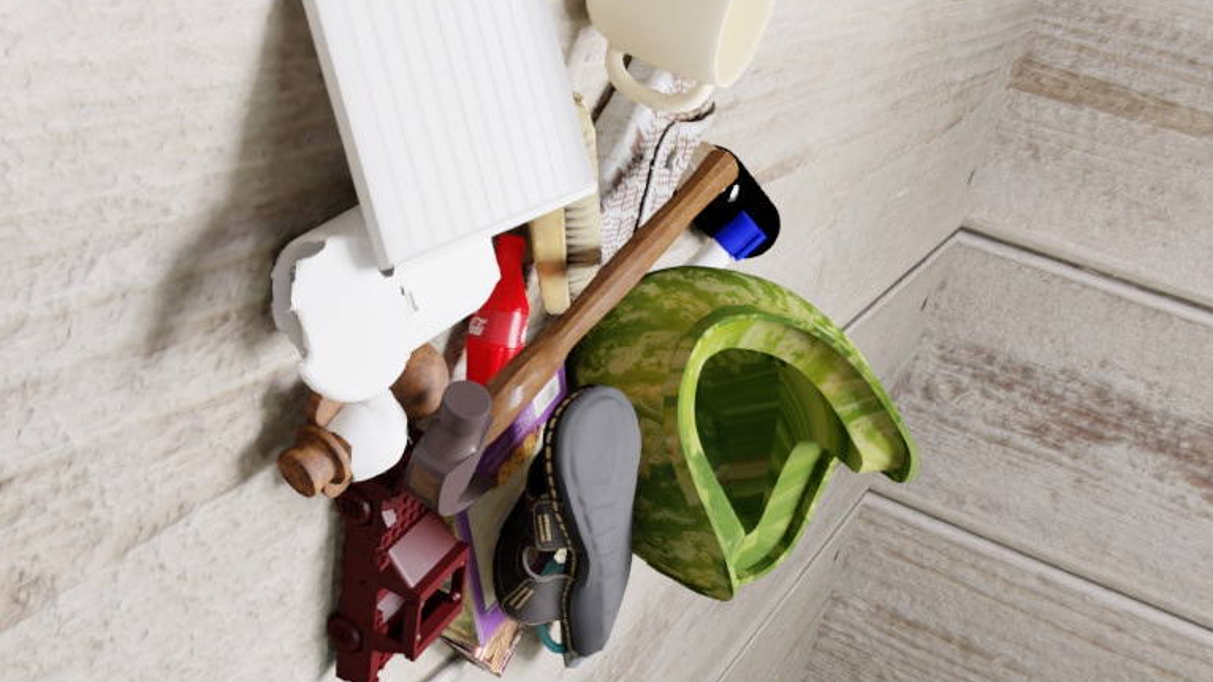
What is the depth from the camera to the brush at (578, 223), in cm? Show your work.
Edges: (574, 95), (574, 296)
Physical size across the view: about 12.3 cm
Apparent size = 296 - 95 = 201 px
Focal length: about 1450 px
Depth = focal length * physical size / apparent size = 1450 * 12.3 / 201 = 88.7 cm
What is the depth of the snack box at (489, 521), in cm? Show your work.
Edges: (555, 374), (487, 648)
Physical size across the view: about 18.9 cm
Apparent size = sqrt((555 - 487)^2 + (648 - 374)^2) = 282 px
Depth = focal length * physical size / apparent size = 1450 * 18.9 / 282 = 97.2 cm
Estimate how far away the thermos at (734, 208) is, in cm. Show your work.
Edges: (746, 167), (697, 231)
Physical size across the view: about 6.6 cm
Apparent size = sqrt((746 - 697)^2 + (231 - 167)^2) = 81 px
Depth = focal length * physical size / apparent size = 1450 * 6.6 / 81 = 118.1 cm
